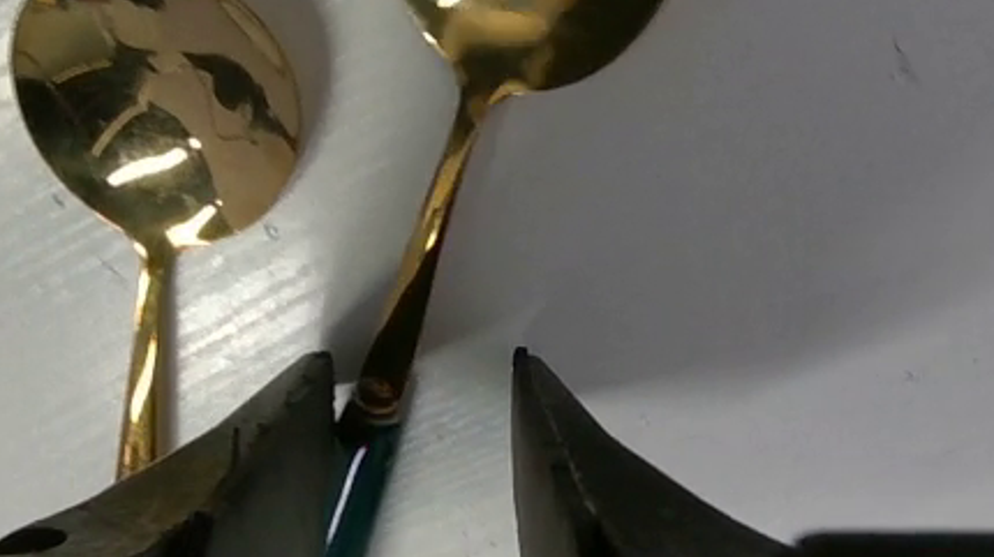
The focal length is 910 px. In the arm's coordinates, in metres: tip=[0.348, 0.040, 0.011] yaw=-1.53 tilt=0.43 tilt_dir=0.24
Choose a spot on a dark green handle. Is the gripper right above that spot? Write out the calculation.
Dark green handle: at (371, 444)
Spot straight below the gripper: (420, 378)
Error right in the image ~ -0.009 m
Error up in the image ~ -0.013 m
Image right, in the arm's axes = (cos(yaw), sin(yaw)) = (cos(-1.53), sin(-1.53)) = (0.041, -0.999)
Image up, in the arm's axes = (-sin(yaw), cos(yaw)) = (0.999, 0.041)
Move = error right * image right + error up * image up = -0.009 * (0.041, -0.999) + (-0.013) * (0.999, 0.041) = (-0.013, 0.008) m
Target = tip + move = (0.348, 0.040) + (-0.013, 0.008) = (0.335, 0.048) m
Length of the move = sqrt((-0.013)**2 + 0.008**2) = 0.015 m
Lined up (within 0.02 m)? 0.015 < 0.02, so yes
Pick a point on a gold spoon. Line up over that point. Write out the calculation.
Gold spoon: at (160, 102)
Spot straight below the gripper: (420, 378)
Error right in the image ~ -0.033 m
Error up in the image ~ 0.048 m
Image right, in the arm's axes = (cos(yaw), sin(yaw)) = (cos(-1.53), sin(-1.53)) = (0.041, -0.999)
Image up, in the arm's axes = (-sin(yaw), cos(yaw)) = (0.999, 0.041)
Move = error right * image right + error up * image up = -0.033 * (0.041, -0.999) + 0.048 * (0.999, 0.041) = (0.047, 0.035) m
Target = tip + move = (0.348, 0.040) + (0.047, 0.035) = (0.395, 0.075) m
Length of the move = sqrt(0.047**2 + 0.035**2) = 0.059 m
Lined up already (within 0.02 m)? 0.059 >= 0.02, so no
